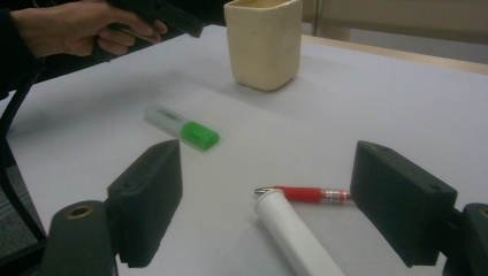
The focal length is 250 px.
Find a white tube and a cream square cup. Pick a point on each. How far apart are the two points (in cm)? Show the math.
White tube: pixel (312, 262), depth ≈ 15.2 cm
Cream square cup: pixel (262, 21), depth ≈ 29.9 cm
Difference across the image ≈ 21.7 cm
Depth difference = 29.9 - 15.2 = 14.7 cm
Straight-line distance = √(difference across the image² + depth difference²) = √(21.7² + 14.7²) = 26.2 cm
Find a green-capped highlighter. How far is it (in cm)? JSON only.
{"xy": [193, 132], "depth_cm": 27.6}
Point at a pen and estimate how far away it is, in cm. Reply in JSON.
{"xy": [298, 193], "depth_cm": 20.5}
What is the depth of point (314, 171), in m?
0.23
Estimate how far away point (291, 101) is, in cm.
33.5
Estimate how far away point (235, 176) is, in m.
0.24
